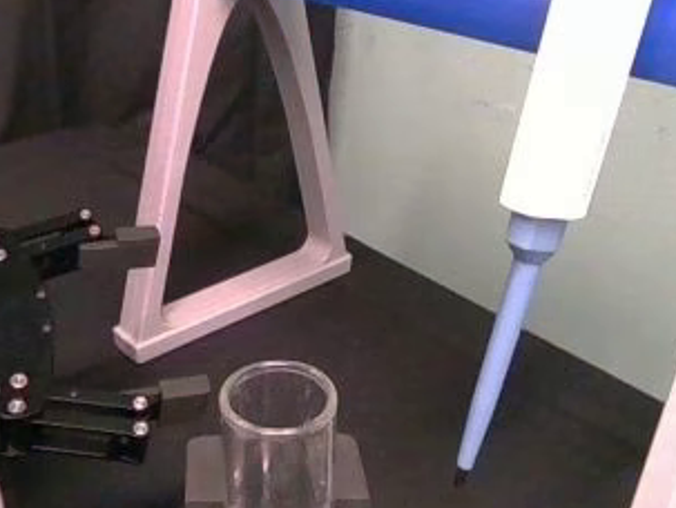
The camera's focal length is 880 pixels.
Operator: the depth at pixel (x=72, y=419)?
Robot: 0.303 meters
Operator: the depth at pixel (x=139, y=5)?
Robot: 0.777 meters
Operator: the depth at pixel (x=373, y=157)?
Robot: 1.034 meters
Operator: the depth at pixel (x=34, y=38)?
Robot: 0.727 meters
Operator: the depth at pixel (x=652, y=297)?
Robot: 0.830 meters
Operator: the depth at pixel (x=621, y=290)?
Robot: 0.850 meters
